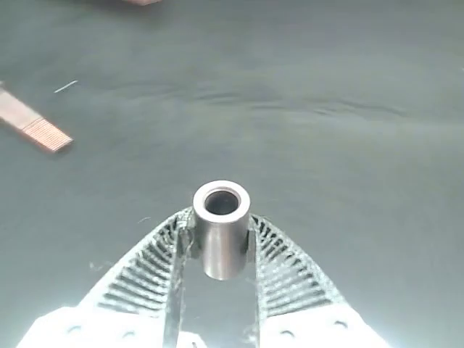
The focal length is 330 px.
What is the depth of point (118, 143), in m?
0.29
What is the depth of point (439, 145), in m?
0.35
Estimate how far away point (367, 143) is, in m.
0.34
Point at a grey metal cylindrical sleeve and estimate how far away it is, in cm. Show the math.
Pixel: (221, 232)
Opposite edges: (194, 229), (248, 231)
Size in the image = sqrt((248 - 194)^2 + (231 - 229)^2) = 54 px
Real size: about 1.9 cm
Distance from the camera = focal length * real size / size in the image = 330 * 1.9 / 54 = 11.6 cm
